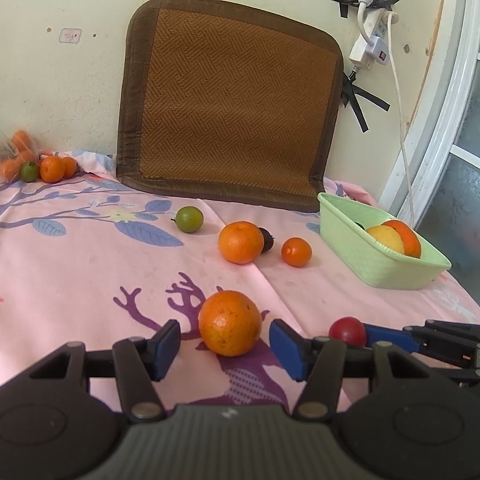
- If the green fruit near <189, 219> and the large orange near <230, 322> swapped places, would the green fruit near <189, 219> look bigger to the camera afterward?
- yes
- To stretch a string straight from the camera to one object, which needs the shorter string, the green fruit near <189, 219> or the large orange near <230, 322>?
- the large orange
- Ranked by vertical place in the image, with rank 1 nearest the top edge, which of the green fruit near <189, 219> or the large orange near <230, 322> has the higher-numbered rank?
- the large orange
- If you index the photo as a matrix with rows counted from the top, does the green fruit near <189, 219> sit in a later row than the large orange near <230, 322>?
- no
